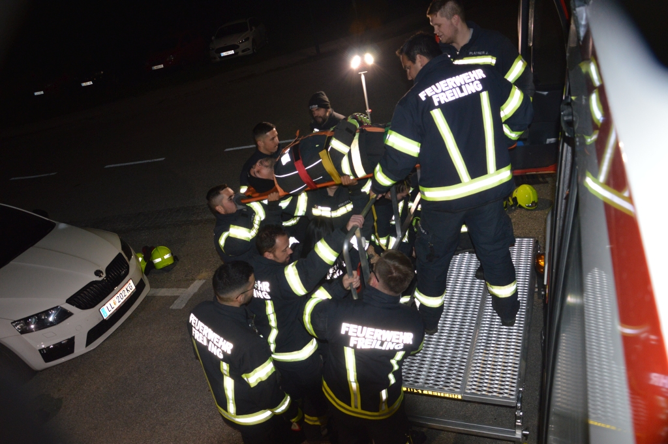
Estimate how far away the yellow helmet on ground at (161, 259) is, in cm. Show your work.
Opposite edges: (157, 246), (165, 266)
True size ≈ 28.4 cm
Size in the image = √((165 − 157)² + (266 − 246)²) = 22 px
Focal length ≈ 490 px
Distance from the camera = focal length × true size / size in the image = 490 × 28.4 / 22 = 632.5 cm
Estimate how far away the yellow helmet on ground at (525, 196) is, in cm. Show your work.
Opposite edges: (511, 196), (537, 196)
True size ≈ 30.5 cm
Size in the image = 537 − 511 = 26 px
Distance from the camera = focal length × true size / size in the image = 490 × 30.5 / 26 = 574.8 cm
